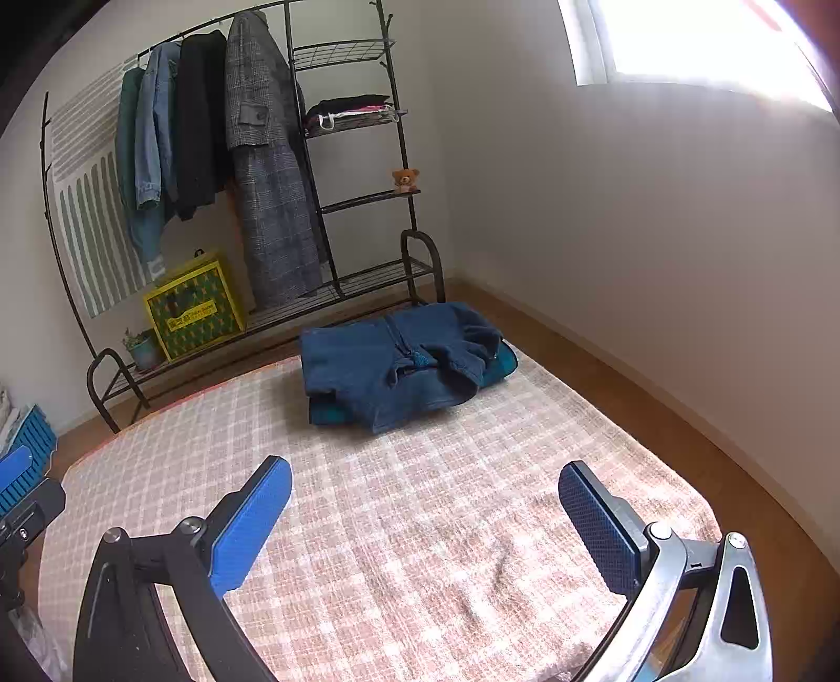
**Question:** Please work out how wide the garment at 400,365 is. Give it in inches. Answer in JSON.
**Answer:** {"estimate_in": 10.5}

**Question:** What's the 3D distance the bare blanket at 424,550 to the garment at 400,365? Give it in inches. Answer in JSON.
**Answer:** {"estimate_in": 9.1}

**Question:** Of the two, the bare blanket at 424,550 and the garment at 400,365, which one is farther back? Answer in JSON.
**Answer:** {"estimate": "garment"}

